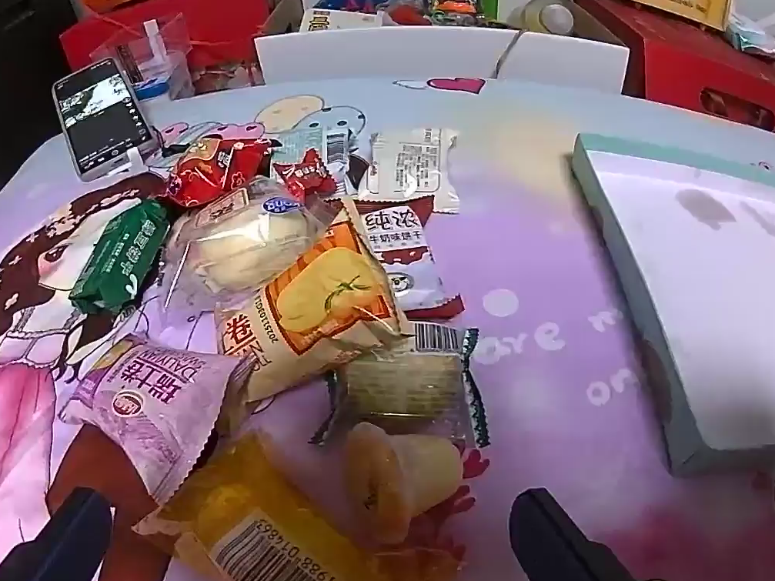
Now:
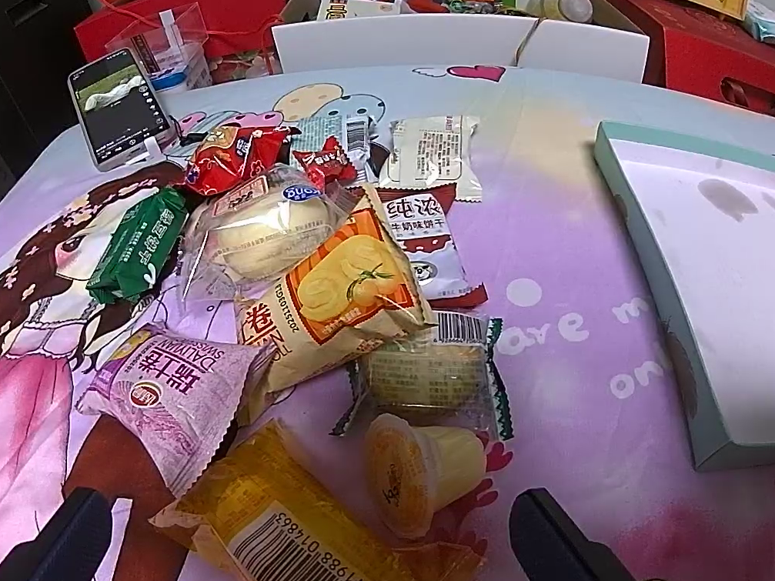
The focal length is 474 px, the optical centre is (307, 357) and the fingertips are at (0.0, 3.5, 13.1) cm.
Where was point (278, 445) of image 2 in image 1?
[258, 454]
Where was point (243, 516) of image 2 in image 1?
[225, 523]
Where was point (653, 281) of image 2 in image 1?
[629, 290]
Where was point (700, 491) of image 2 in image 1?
[678, 495]
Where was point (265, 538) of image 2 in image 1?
[246, 544]
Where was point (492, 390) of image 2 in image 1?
[468, 399]
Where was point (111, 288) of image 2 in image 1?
[94, 299]
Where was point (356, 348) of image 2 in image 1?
[334, 358]
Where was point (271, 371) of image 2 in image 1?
[250, 381]
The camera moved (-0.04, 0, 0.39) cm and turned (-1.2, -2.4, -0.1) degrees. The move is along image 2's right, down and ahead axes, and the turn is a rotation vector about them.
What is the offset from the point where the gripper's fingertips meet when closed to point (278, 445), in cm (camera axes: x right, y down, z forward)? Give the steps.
Match in image 1: (258, 454)
Lens distortion: small
With the camera's turn undone = (258, 454) rotated by (1.2, 2.4, 0.1) degrees = (278, 443)
Disparity in y = 443 − 445 = -2 px, too small to triangulate
Depth ≈ 19.4 cm
Right of the camera = (x − centre x) × depth / focal length = (278 − 307) × 19.4 / 474 = -1.2 cm
Down from the camera = (y − centre y) × depth / focal length = (445 − 357) × 19.4 / 474 = 3.6 cm
From the fingertips = (right, down, depth) − fingertips = (-1.2, 3.6, 19.4) − (0.0, 3.5, 13.1) = (-1.2, 0.1, 6.3) cm
Would the fingertips close on that exact spot? no
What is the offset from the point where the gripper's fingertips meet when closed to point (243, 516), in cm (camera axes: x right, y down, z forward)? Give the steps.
Match in image 1: (225, 523)
Lens distortion: small
With the camera's turn undone = (225, 523) rotated by (1.2, 2.4, 0.1) degrees = (246, 511)
Disparity in y = 511 − 516 = -5 px, too small to triangulate
Depth ≈ 14.8 cm
Right of the camera ≈ -2.1 cm
Down from the camera ≈ 5.2 cm
From the fingertips = (right, down, depth) − fingertips = (-2.1, 5.2, 14.8) − (0.0, 3.5, 13.1) = (-2.1, 1.7, 1.7) cm
Would the fingertips close on that exact spot? no
